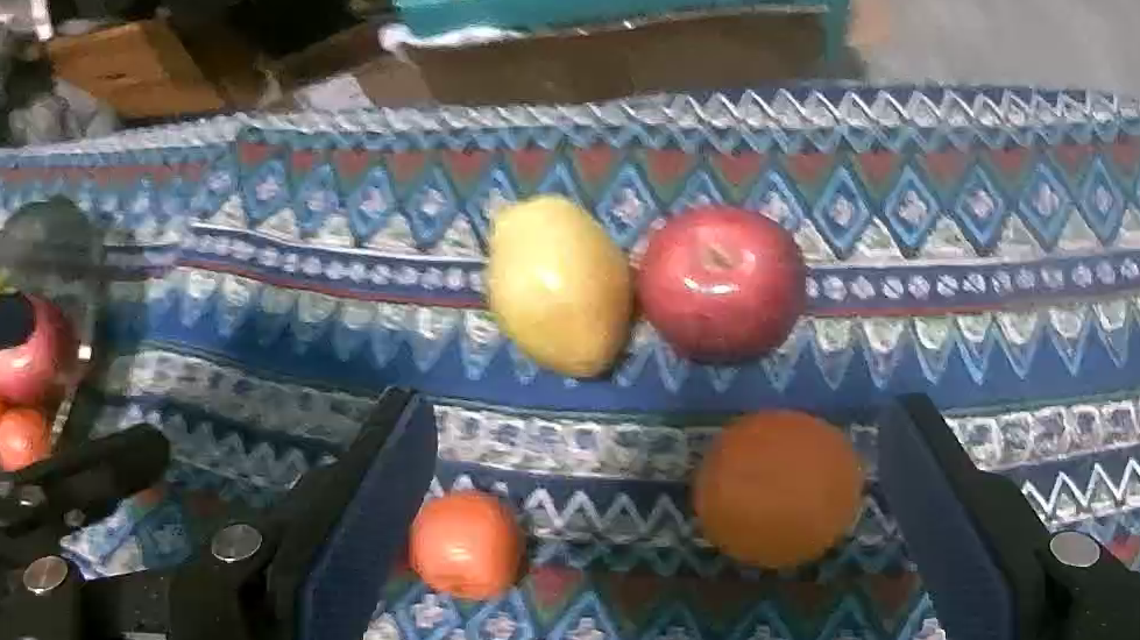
<question>Putting the smaller orange fruit near (467,545) and the large orange near (779,490) in a lunchbox without changing their sideways order in the image, on which side does the large orange near (779,490) end up: left or right?</question>
<answer>right</answer>
<question>Tap the red apple on its right side, camera view. Does the red apple end up farther or closer, relative to the smaller orange fruit near (467,545)?</question>
<answer>closer</answer>
<question>To set a cup down right next to the large orange near (779,490), which side of the image should it go on, right or left?</question>
<answer>right</answer>
